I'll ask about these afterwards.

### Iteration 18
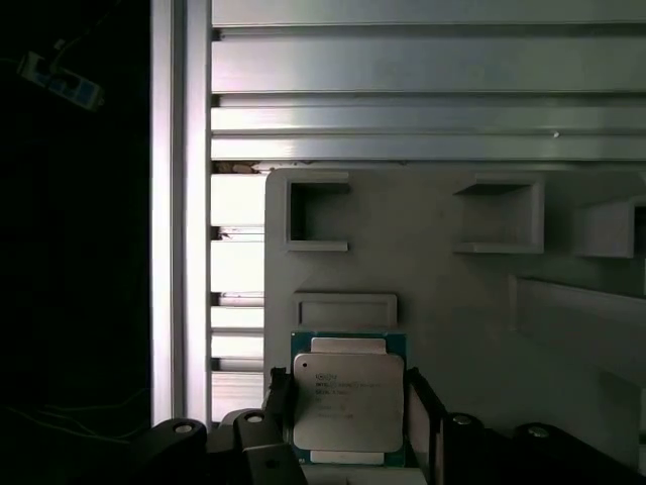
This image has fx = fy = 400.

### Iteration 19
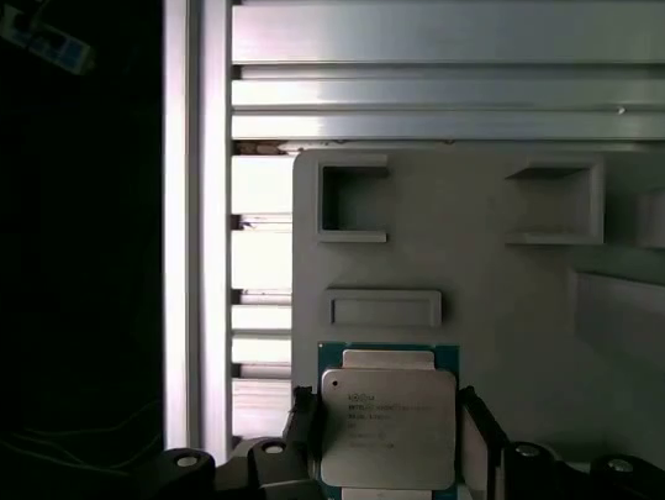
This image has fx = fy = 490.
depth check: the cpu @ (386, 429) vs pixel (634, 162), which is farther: pixel (634, 162)
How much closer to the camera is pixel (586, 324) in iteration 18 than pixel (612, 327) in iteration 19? 1.7 inches
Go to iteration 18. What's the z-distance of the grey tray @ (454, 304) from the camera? 9.0 inches
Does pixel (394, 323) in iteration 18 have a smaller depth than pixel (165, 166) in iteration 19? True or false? true
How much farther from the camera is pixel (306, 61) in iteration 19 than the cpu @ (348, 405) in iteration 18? 4.2 inches
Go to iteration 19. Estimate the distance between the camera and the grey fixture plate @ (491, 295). 9.7 inches
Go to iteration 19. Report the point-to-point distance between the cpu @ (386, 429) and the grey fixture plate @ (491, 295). 4.6 inches
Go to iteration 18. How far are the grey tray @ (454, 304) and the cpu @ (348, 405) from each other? 4.2 inches
